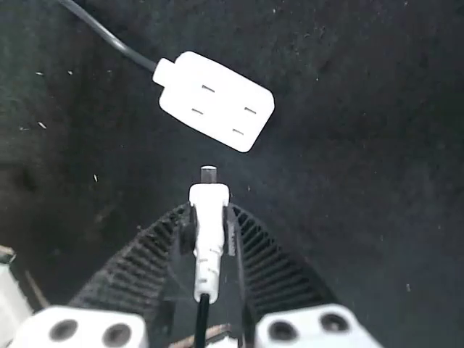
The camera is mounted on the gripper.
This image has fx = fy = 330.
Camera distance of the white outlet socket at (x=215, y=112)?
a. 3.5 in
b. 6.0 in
b. 6.0 in
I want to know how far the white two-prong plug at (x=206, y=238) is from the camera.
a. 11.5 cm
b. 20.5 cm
a. 11.5 cm
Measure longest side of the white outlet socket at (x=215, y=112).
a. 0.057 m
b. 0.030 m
a. 0.057 m
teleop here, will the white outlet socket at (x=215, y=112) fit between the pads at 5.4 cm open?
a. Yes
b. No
a. Yes
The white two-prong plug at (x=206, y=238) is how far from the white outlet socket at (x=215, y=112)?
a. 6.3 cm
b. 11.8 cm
a. 6.3 cm
